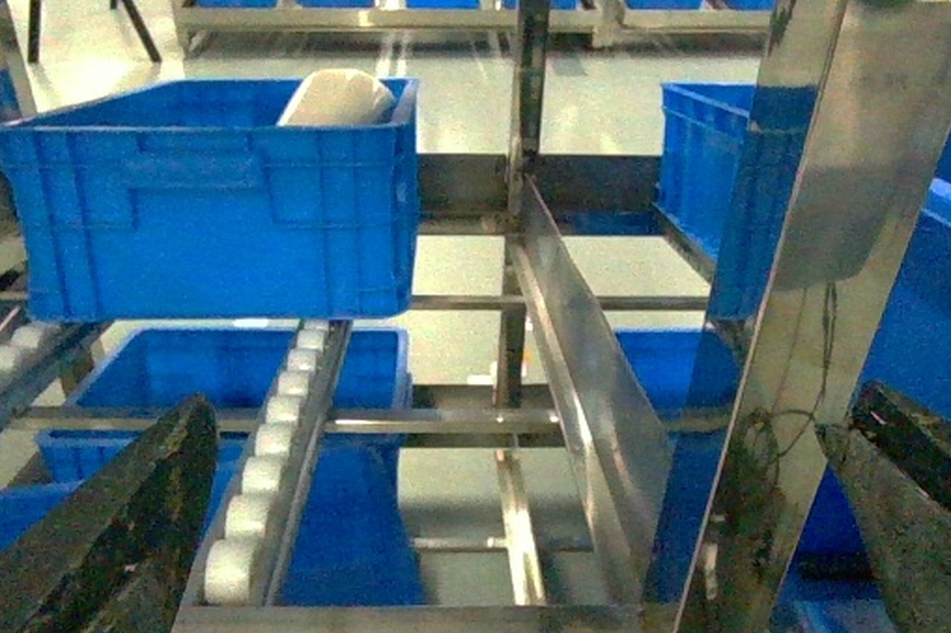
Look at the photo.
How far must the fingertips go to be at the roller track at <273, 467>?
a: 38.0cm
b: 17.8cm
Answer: a: 38.0cm
